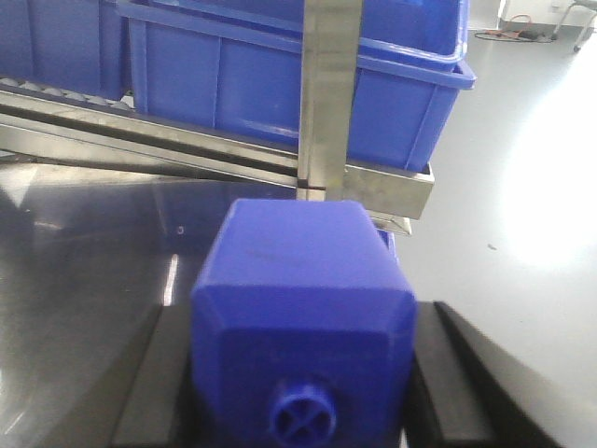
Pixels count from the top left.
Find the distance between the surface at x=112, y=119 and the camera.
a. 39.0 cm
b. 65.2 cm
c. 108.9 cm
b.
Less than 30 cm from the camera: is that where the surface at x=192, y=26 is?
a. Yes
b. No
b.
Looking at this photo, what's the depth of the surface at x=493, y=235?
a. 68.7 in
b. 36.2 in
a.
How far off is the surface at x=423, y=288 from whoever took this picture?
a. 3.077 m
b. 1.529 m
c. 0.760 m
b.
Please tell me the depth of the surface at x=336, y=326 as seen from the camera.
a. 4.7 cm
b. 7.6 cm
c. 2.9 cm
b.
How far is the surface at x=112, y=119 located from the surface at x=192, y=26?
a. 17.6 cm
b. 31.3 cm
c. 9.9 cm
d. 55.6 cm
a.
